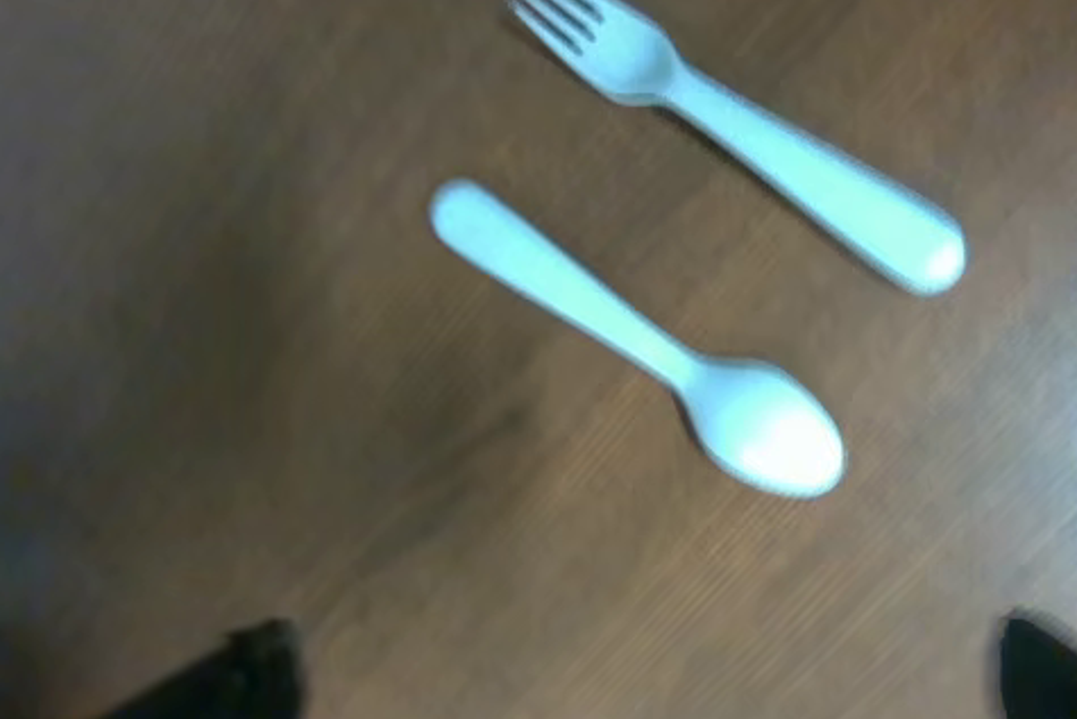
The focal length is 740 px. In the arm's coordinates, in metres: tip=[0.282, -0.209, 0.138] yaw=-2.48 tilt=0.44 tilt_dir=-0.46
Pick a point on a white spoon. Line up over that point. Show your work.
White spoon: pixel (762, 425)
Spot straight below the gripper: (720, 482)
Error right in the image ≈ 0.013 m
Error up in the image ≈ 0.019 m
Image right, in the arm's axes = (cos(yaw), sin(yaw)) = (cos(-2.48), sin(-2.48)) = (-0.789, -0.614)
Image up, in the arm's axes = (-sin(yaw), cos(yaw)) = (0.614, -0.789)
Move = error right × image right + error up × image up = 0.013 × (-0.789, -0.614) + 0.019 × (0.614, -0.789) = (0.001, -0.023) m
Target = tip + move = (0.282, -0.209) + (0.001, -0.023) = (0.283, -0.232) m
Length of the move = √(0.001² + (-0.023)²) = 0.023 m
Lined up to begin with (within 0.02 m)? 0.023 ≥ 0.02, so no
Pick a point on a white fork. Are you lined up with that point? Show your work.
White fork: pixel (613, 44)
Spot straight below the gripper: (720, 482)
Error right in the image ≈ -0.035 m
Error up in the image ≈ 0.139 m
Image right, in the arm's axes = (cos(yaw), sin(yaw)) = (cos(-2.48), sin(-2.48)) = (-0.789, -0.614)
Image up, in the arm's axes = (-sin(yaw), cos(yaw)) = (0.614, -0.789)
Move = error right × image right + error up × image up = -0.035 × (-0.789, -0.614) + 0.139 × (0.614, -0.789) = (0.113, -0.088) m
Target = tip + move = (0.282, -0.209) + (0.113, -0.088) = (0.395, -0.297) m
Length of the move = √(0.113² + (-0.088)²) = 0.143 m
Lined up (within 0.02 m)? 0.143 ≥ 0.02, so no
